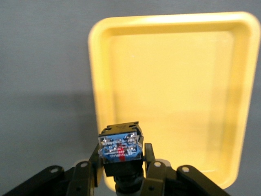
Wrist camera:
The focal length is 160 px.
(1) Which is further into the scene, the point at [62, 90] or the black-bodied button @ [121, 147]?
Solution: point at [62, 90]
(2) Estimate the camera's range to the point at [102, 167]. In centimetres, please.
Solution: 14.6
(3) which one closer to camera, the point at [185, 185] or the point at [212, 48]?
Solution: point at [185, 185]
